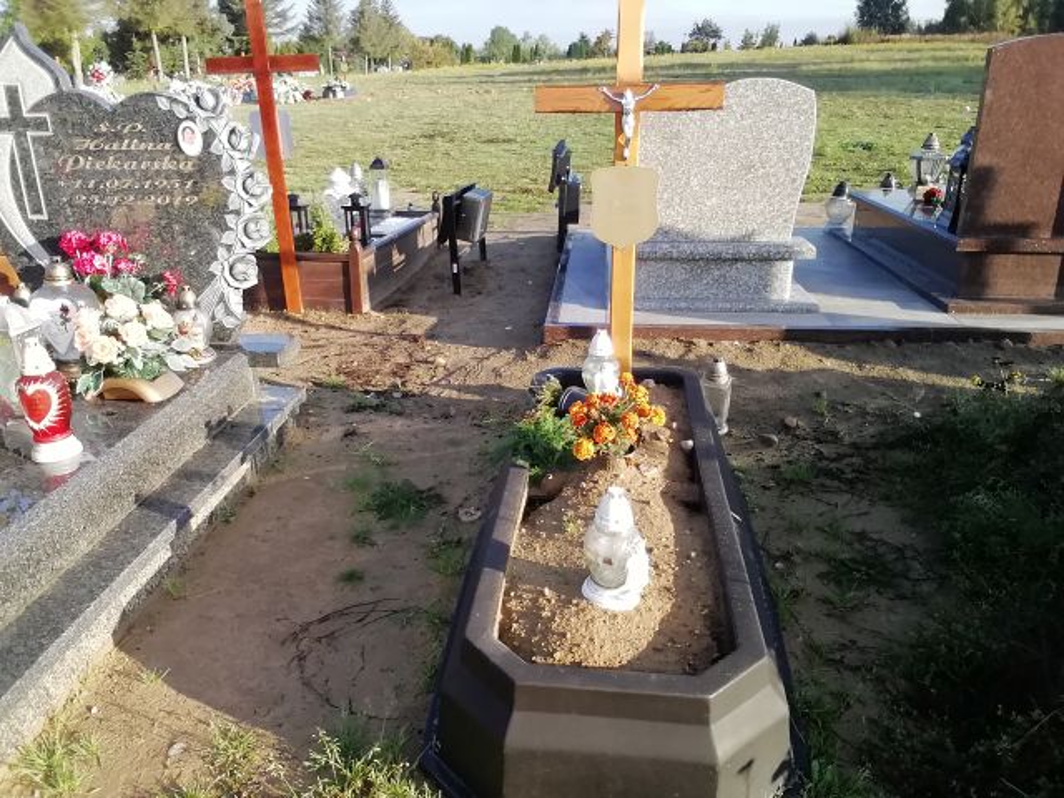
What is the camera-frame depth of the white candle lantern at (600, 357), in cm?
326.7
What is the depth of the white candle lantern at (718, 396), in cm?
352.4
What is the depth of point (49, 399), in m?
2.375
